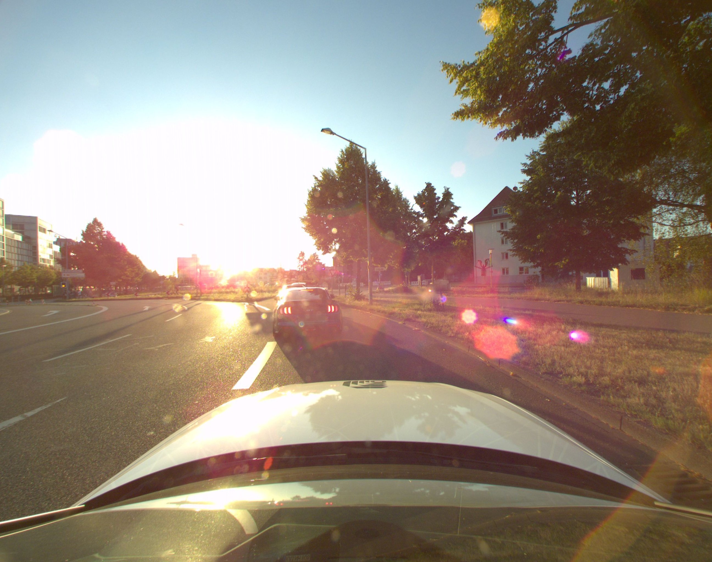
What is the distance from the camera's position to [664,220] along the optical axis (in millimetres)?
15651

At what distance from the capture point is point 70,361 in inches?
209

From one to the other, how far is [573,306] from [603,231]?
16.7 ft

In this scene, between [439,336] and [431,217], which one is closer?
[439,336]

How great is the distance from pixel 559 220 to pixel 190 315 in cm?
1882

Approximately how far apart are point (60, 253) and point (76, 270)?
13.1m

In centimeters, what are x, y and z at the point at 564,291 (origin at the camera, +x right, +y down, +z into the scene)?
(1259, 71, 1649)

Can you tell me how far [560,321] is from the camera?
7.93 meters

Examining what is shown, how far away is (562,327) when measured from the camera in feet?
22.9

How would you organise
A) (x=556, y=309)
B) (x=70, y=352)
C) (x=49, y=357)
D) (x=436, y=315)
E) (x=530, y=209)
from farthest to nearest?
(x=530, y=209) > (x=556, y=309) > (x=436, y=315) > (x=70, y=352) > (x=49, y=357)

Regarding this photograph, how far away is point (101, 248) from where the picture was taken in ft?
165

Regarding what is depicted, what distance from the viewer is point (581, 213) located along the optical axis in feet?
46.7

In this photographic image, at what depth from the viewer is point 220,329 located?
29.1ft

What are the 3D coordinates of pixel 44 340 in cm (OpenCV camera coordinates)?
(-887, 169, 747)

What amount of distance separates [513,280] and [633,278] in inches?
1098

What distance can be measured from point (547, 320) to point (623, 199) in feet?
28.5

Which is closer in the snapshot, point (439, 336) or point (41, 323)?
point (439, 336)

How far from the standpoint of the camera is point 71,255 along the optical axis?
50253mm

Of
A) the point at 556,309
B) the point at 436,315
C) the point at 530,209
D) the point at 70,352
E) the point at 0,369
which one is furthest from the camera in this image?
the point at 530,209

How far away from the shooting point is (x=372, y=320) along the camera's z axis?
10.1 m

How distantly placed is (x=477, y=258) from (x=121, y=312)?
50197mm

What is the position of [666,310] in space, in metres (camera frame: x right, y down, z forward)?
(10.36, 1.05, 9.05)

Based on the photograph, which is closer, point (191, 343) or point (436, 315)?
point (191, 343)
